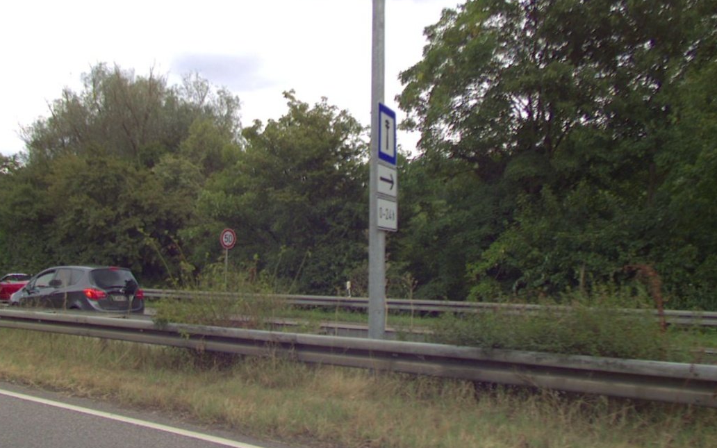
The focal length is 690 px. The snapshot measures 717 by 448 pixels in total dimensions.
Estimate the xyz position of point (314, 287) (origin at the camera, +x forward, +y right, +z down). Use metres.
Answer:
(29.29, -1.93, 2.62)

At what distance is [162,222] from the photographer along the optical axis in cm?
3661

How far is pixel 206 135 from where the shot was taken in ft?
171

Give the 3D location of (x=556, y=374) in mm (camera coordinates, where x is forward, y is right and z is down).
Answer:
(5848, 1571, 1185)

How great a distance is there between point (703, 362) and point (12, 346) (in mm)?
9505

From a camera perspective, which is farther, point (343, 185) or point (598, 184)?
point (343, 185)

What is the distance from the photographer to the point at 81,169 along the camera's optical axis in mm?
39724

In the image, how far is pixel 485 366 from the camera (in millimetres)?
6268

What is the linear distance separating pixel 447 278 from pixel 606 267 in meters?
9.65

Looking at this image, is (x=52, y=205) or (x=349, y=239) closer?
(x=349, y=239)

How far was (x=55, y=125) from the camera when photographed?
55.7m

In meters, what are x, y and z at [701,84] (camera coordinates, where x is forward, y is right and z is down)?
(20.37, 9.06, -3.61)

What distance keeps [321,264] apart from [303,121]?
777cm

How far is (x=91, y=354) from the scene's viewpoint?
9.53 meters

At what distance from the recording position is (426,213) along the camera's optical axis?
99.4ft

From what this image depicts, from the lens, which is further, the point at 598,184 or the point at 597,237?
the point at 598,184

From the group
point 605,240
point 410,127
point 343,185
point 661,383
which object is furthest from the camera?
point 343,185

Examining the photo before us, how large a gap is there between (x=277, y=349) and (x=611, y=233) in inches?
671

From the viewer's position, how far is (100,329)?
948cm

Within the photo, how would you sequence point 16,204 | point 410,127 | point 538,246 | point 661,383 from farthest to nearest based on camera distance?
point 16,204 → point 410,127 → point 538,246 → point 661,383

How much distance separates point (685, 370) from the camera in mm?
5390

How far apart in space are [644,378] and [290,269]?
2467cm

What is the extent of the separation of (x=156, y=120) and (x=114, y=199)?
17000mm
